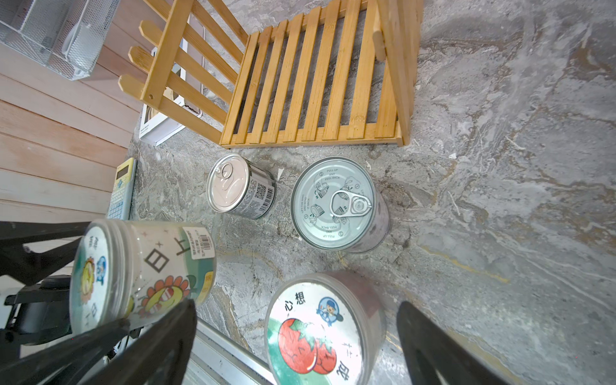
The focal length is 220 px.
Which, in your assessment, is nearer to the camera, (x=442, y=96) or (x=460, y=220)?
(x=460, y=220)

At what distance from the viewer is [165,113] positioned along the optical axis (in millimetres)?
296

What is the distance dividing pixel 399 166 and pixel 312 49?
0.681 ft

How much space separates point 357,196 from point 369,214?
16 mm

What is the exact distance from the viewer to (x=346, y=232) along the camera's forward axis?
16.9 centimetres

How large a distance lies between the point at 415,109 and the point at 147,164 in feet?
1.920

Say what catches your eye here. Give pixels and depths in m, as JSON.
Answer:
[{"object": "sunflower-lid jar", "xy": [140, 270], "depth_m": 0.152}]

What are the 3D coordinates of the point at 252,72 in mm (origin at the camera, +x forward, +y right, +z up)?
(384, -77, 196)

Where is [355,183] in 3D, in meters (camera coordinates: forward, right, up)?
(0.175, 0.048, 0.005)

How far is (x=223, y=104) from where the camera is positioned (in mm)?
432

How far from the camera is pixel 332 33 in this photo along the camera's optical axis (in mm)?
304

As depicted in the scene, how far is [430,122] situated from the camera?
23.2 cm

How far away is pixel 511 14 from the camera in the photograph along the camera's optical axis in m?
0.217

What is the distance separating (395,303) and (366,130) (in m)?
0.172

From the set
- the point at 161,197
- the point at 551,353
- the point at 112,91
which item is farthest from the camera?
the point at 112,91

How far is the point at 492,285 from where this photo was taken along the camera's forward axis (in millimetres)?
180

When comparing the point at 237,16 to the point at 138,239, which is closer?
the point at 138,239

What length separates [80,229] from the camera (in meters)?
0.191
